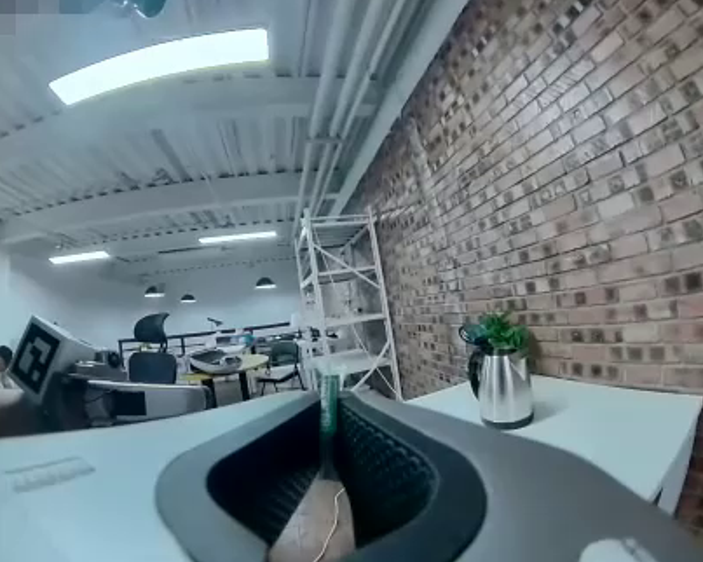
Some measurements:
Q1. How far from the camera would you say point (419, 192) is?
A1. 157.9 centimetres.

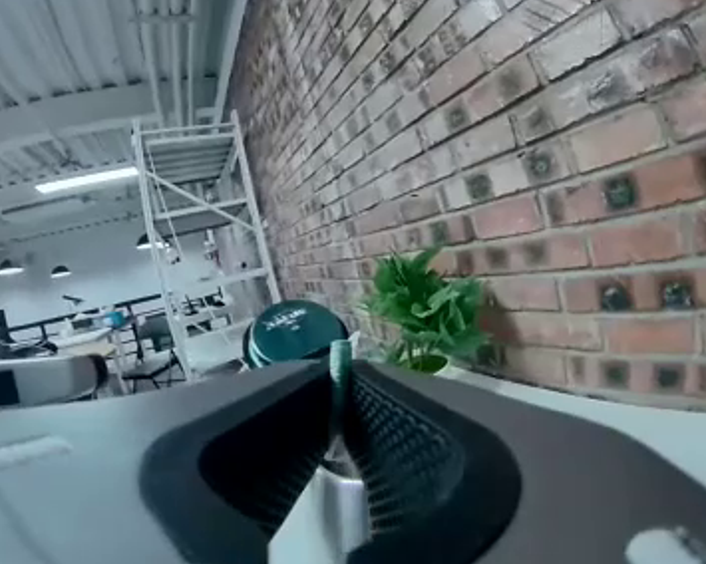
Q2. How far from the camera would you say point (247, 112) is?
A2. 142.1 centimetres.

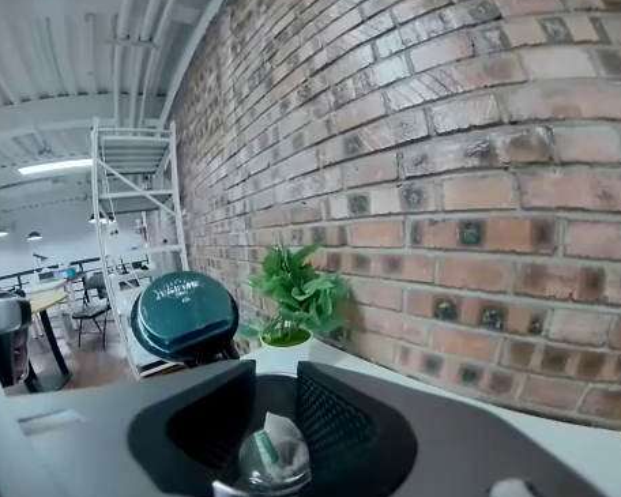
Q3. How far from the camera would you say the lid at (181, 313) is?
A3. 13.5 centimetres.

